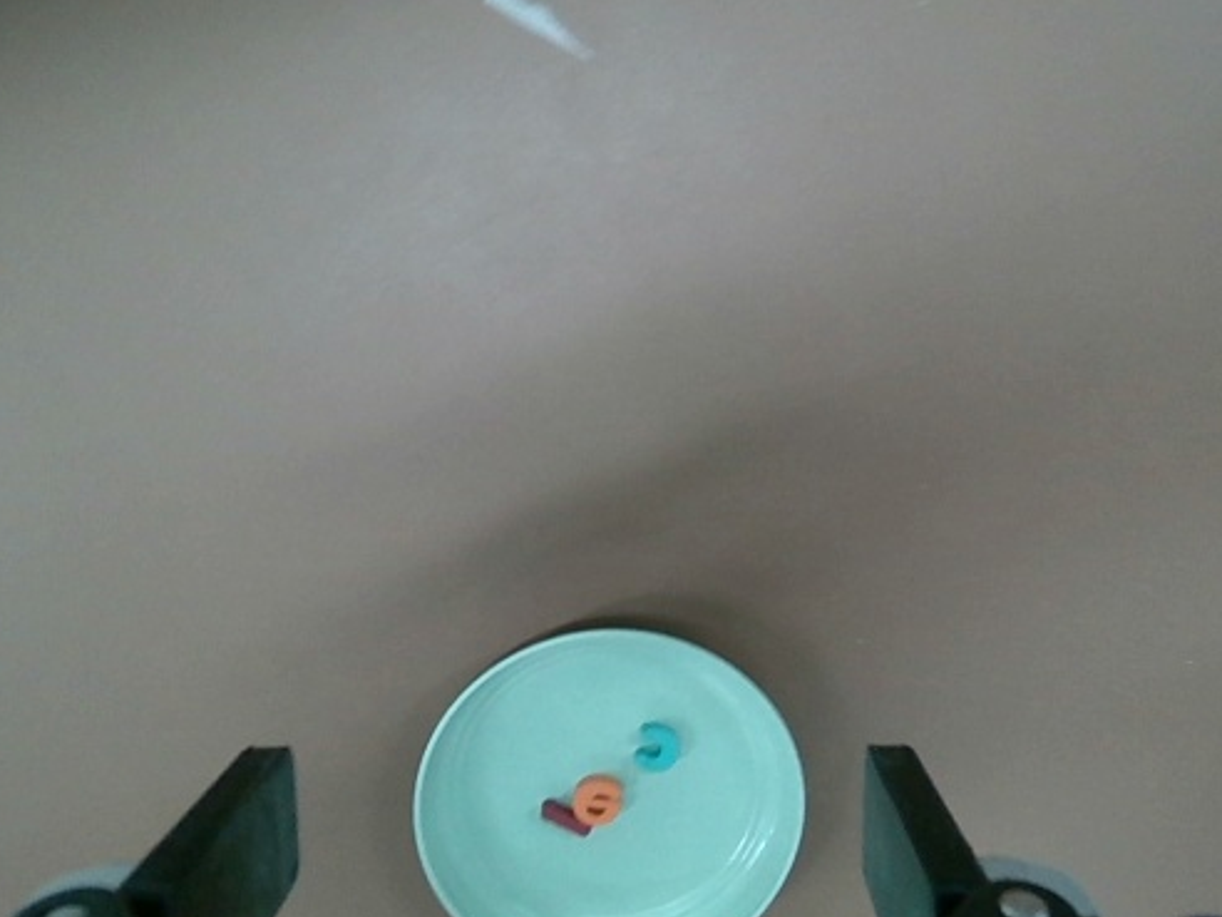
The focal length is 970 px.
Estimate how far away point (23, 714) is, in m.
0.486
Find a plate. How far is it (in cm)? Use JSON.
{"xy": [649, 895], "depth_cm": 51.2}
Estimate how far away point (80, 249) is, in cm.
44.9
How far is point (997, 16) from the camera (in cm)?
45.3
